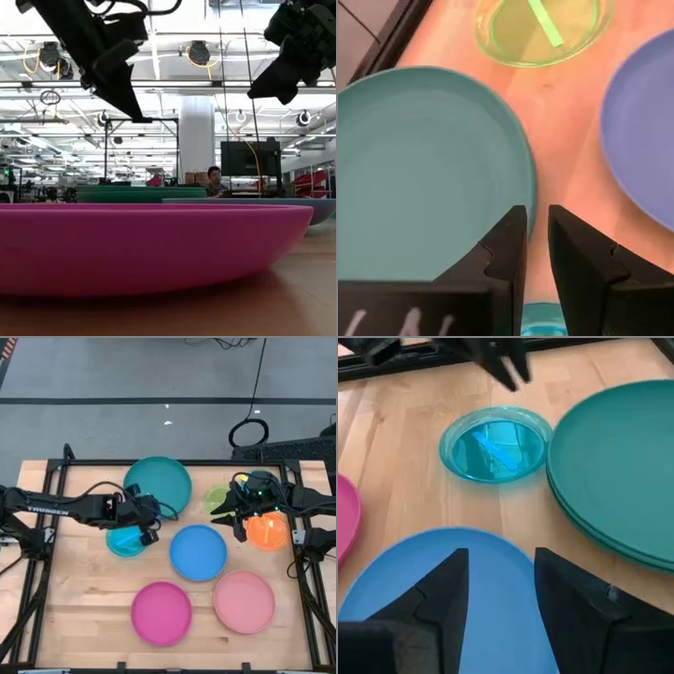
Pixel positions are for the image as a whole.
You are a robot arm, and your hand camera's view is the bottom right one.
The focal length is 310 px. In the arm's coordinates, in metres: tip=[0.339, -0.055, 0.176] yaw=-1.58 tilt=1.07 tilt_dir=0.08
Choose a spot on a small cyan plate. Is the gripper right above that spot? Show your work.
Small cyan plate: at (496, 444)
Going straight down, the gripper lands at: (519, 671)
Offset right in the picture ≈ -0.005 m
Offset up in the picture ≈ 0.284 m
Picture right, in the arm's axes = (cos(yaw), sin(yaw)) = (cos(-1.58), sin(-1.58)) = (-0.009, -1.000)
Picture up, in the arm's axes = (-sin(yaw), cos(yaw)) = (1.000, -0.009)
Move = offset right · picture right + offset up · picture up = -0.005 · (-0.009, -1.000) + 0.284 · (1.000, -0.009) = (0.284, 0.002) m
New position = tip + move = (0.339, -0.055) + (0.284, 0.002) = (0.623, -0.053) m
Distance to move = √(0.284² + 0.002²) = 0.284 m
Lined up (within 0.02 m)? 0.284 ≥ 0.02, so no
